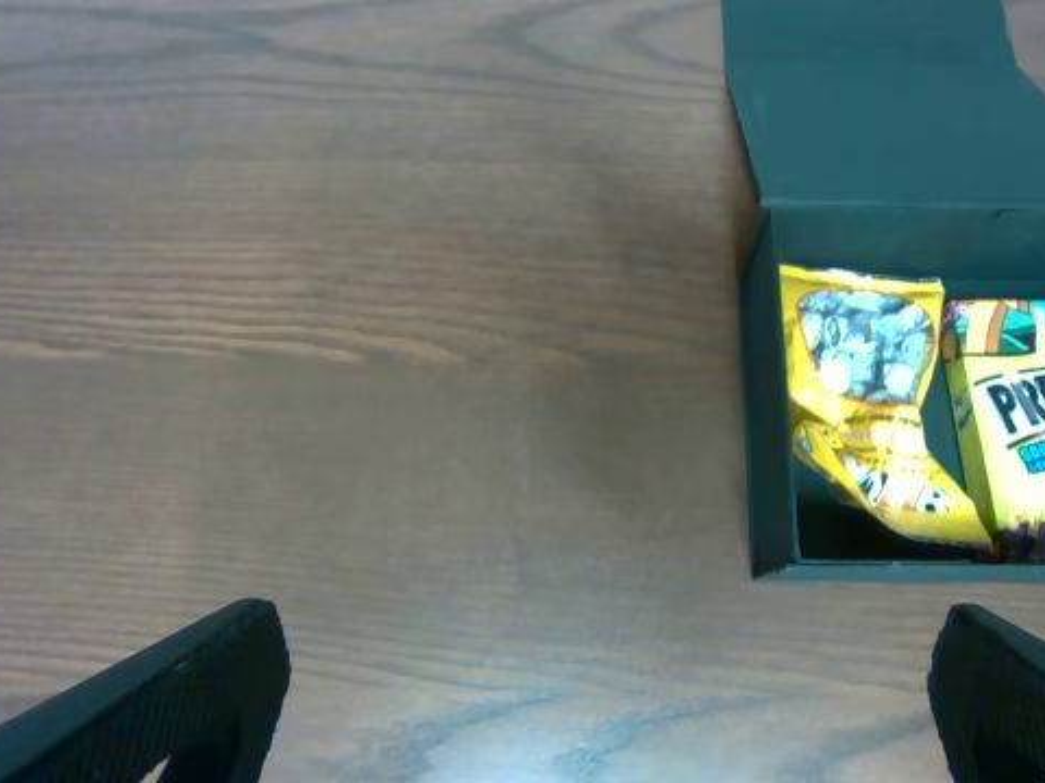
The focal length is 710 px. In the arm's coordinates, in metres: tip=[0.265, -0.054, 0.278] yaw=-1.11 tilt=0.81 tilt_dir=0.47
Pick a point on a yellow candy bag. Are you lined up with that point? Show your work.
Yellow candy bag: at (861, 318)
Spot straight below the gripper: (600, 647)
Error right in the image ≈ 0.140 m
Error up in the image ≈ 0.170 m
Image right, in the arm's axes = (cos(yaw), sin(yaw)) = (cos(-1.11), sin(-1.11)) = (0.445, -0.896)
Image up, in the arm's axes = (-sin(yaw), cos(yaw)) = (0.896, 0.445)
Move = error right · image right + error up · image up = 0.140 · (0.445, -0.896) + 0.170 · (0.896, 0.445) = (0.215, -0.050) m
New position = tip + move = (0.265, -0.054) + (0.215, -0.050) = (0.480, -0.104) m
Length of the move = √(0.215² + (-0.050)²) = 0.221 m
Lined up (within 0.02 m)? 0.221 ≥ 0.02, so no
